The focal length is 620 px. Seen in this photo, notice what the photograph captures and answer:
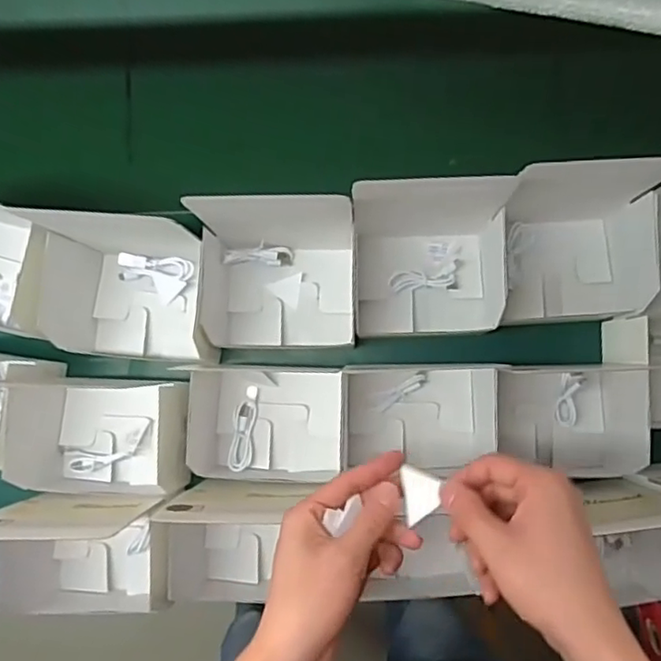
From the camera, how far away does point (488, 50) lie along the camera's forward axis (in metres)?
0.844

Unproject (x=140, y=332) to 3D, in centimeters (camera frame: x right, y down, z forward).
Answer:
(-21.2, 0.3, 70.5)

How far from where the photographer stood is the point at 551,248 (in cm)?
68.0

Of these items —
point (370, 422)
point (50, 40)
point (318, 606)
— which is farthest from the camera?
point (50, 40)

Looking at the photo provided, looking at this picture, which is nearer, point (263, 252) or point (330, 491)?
point (330, 491)

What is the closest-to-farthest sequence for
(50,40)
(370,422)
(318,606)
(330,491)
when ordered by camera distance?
(318,606), (330,491), (370,422), (50,40)

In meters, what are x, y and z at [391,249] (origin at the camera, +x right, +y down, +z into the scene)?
(0.068, -0.089, 0.687)

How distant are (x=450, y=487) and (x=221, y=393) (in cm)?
34.9

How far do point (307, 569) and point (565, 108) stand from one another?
2.355 ft

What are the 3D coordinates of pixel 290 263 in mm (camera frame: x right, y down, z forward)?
(-44, -75, 705)

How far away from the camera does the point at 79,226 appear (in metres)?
0.679

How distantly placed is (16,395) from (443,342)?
1.445 ft

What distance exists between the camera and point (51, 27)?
0.817 metres

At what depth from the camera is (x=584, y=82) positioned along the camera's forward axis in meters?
0.818

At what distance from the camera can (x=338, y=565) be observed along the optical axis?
394 mm

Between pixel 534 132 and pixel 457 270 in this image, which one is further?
pixel 534 132

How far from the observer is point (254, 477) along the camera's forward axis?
666 mm

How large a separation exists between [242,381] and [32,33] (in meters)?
0.533

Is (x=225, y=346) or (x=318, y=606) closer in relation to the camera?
(x=318, y=606)

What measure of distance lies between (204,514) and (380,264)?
0.323 meters

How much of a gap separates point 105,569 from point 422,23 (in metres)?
0.777

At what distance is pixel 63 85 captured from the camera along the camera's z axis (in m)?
0.825

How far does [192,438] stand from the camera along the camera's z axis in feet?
2.001
